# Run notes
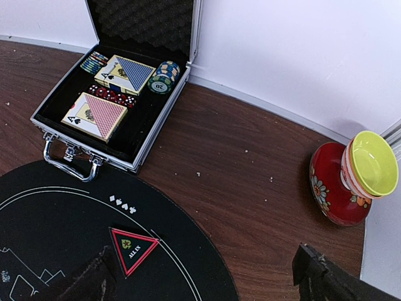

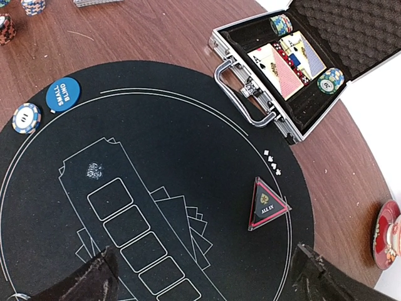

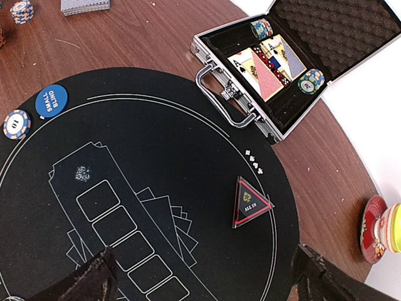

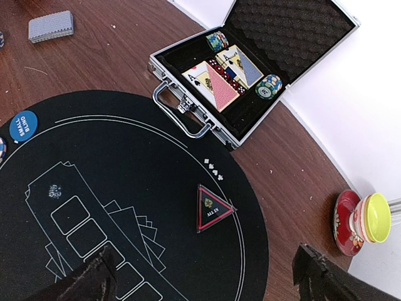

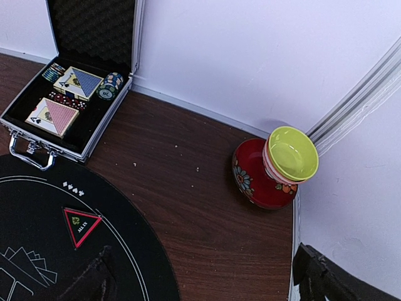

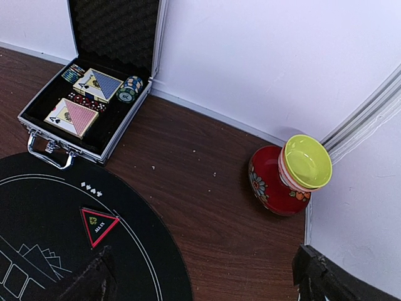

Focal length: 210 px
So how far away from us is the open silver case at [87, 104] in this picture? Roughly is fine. 0.36m
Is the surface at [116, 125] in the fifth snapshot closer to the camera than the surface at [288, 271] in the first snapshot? no
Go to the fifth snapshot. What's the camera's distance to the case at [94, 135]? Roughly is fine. 0.32m
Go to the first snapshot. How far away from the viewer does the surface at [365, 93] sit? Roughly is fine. 0.30m
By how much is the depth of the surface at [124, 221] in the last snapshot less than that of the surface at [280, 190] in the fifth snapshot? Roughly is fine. 0.11m
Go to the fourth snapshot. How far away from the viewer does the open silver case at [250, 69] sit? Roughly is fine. 0.40m
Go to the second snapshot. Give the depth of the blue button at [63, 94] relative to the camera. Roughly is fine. 0.22m
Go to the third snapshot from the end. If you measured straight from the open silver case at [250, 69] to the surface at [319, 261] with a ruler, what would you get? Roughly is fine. 0.39m
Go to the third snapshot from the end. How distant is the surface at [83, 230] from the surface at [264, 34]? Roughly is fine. 0.46m
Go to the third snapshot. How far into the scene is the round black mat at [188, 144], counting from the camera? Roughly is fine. 0.28m
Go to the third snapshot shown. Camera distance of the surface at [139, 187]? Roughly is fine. 0.24m
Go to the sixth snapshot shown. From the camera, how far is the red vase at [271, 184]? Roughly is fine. 0.41m
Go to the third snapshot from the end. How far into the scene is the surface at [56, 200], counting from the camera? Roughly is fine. 0.22m
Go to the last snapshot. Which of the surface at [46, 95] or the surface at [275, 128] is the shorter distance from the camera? the surface at [46, 95]
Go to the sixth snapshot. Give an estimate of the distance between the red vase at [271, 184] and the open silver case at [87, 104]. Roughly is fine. 0.40m
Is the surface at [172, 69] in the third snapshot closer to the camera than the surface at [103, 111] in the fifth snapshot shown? yes
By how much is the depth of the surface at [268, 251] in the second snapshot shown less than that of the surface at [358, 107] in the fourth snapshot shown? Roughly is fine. 0.10m
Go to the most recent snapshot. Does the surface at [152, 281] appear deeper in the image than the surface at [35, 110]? no
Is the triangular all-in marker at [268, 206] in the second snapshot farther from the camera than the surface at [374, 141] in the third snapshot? no
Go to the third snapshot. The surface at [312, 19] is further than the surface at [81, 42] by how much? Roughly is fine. 0.05m
